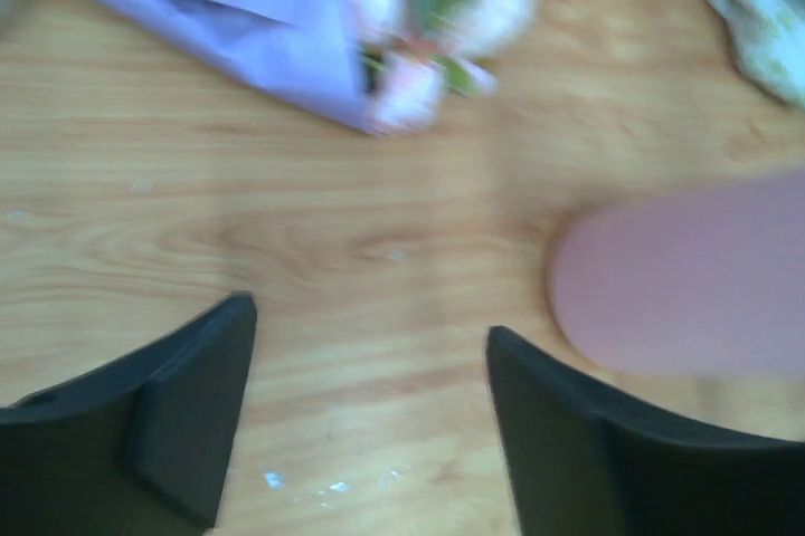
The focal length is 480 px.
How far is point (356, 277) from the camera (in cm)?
31.8
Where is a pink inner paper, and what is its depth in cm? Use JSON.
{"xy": [695, 274], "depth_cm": 25.2}
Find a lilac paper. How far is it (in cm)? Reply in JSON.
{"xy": [277, 41], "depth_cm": 25.5}
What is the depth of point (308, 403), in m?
0.30
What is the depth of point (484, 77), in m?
0.30
